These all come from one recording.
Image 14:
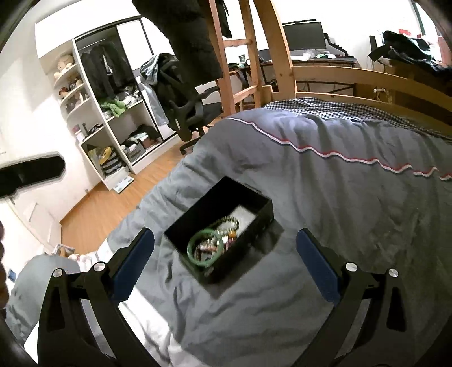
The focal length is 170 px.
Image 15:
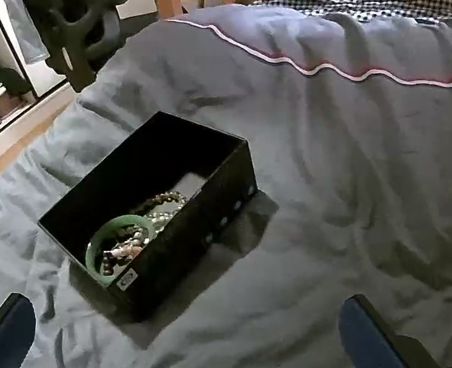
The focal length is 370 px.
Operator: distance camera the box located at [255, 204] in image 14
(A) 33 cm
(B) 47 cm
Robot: (A) 33 cm
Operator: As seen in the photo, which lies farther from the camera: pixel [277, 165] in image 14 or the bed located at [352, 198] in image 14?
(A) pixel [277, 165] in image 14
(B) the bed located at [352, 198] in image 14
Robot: (A) pixel [277, 165] in image 14
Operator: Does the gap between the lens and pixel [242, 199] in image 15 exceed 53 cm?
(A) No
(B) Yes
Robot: (A) No
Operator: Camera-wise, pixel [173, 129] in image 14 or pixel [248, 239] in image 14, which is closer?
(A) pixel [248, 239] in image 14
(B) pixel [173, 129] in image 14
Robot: (A) pixel [248, 239] in image 14
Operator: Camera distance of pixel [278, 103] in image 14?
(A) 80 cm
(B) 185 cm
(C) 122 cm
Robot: (A) 80 cm
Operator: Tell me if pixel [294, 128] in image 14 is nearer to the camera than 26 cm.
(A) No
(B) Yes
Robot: (A) No
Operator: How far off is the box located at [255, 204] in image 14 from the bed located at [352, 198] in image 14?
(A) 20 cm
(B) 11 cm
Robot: (A) 20 cm
